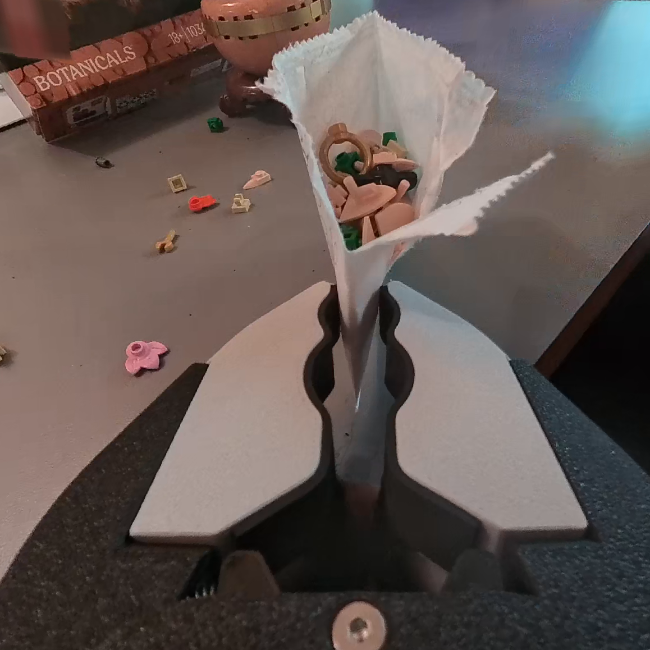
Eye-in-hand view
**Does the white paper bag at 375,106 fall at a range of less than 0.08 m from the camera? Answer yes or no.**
No.

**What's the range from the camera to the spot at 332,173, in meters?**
About 0.152 m from the camera.

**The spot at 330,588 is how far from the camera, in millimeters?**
Approximately 117 mm.

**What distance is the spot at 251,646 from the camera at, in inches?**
Around 2.0 in.

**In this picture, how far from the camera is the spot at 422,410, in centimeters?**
8.2 cm.

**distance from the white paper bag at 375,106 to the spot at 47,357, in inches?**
I'd say 6.4 in.

